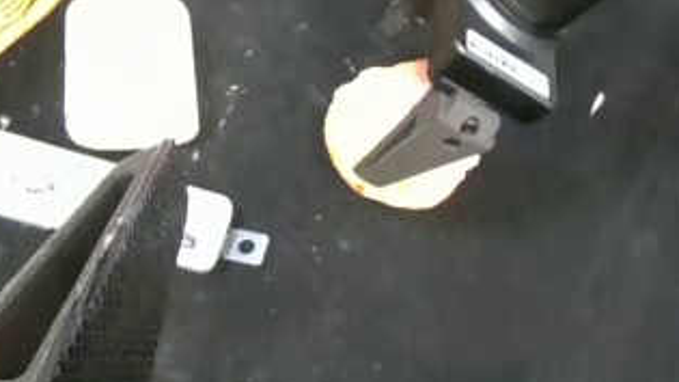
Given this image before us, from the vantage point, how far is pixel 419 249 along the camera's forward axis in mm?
349

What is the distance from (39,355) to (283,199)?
0.885 ft

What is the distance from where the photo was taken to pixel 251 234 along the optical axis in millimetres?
338

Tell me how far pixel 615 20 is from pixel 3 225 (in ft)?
1.214

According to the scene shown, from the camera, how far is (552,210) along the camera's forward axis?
370 mm

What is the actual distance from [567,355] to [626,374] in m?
0.031

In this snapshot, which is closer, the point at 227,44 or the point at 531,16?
the point at 531,16

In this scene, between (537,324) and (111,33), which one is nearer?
(537,324)

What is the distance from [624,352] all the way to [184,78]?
263mm

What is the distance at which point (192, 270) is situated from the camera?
32.7cm

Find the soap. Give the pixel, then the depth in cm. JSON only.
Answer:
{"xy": [130, 65], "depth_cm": 36.0}

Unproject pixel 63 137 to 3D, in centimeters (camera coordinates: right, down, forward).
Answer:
(-13.3, -2.6, 34.6)

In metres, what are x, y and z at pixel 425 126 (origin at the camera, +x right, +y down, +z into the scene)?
(0.034, -0.025, 0.267)

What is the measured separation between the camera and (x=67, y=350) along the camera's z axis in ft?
0.263

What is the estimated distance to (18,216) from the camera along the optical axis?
31.8cm

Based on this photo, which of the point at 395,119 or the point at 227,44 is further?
the point at 227,44

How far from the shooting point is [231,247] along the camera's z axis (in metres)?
0.334

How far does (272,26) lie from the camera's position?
394 millimetres
